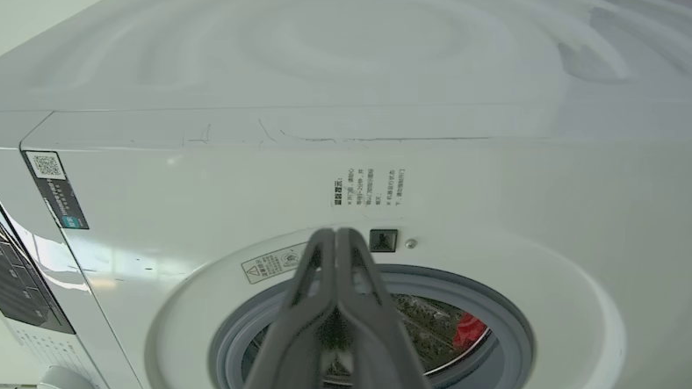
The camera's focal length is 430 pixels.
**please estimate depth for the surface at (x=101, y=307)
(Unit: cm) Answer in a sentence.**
It's about 36.2 cm away.

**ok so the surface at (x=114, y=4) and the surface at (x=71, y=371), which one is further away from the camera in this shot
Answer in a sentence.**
It would be the surface at (x=114, y=4).

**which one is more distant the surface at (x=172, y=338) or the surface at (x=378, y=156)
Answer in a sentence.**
The surface at (x=172, y=338) sits farther back.

